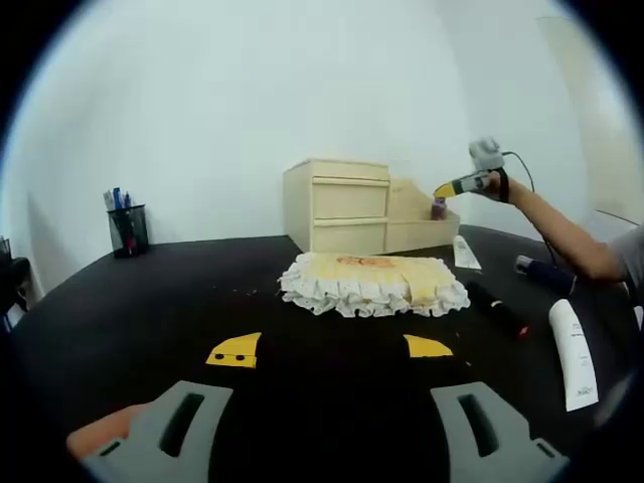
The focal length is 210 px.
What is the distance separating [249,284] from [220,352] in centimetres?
14.1

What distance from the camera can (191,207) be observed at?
0.41 m

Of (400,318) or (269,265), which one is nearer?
(400,318)

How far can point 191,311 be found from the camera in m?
0.16

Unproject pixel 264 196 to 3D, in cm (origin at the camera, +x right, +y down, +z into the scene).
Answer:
(-14.1, -10.1, 46.4)

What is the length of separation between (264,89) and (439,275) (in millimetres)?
520

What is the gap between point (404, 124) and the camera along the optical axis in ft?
1.77

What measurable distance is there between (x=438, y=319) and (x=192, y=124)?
562 mm

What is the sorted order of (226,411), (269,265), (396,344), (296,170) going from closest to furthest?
(226,411)
(396,344)
(269,265)
(296,170)

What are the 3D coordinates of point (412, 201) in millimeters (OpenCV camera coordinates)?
(223, -102, 515)

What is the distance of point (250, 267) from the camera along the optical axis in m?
0.28

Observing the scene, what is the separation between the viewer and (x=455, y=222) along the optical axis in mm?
407

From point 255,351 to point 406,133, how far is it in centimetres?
65.2

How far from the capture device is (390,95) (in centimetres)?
50.3

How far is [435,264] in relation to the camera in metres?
0.24

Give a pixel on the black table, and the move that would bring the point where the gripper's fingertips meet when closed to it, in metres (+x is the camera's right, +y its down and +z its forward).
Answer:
[151,302], offset (-0.180, 0.014, 0.036)

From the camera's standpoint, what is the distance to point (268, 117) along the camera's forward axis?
42.2 cm

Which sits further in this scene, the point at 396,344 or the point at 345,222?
the point at 345,222
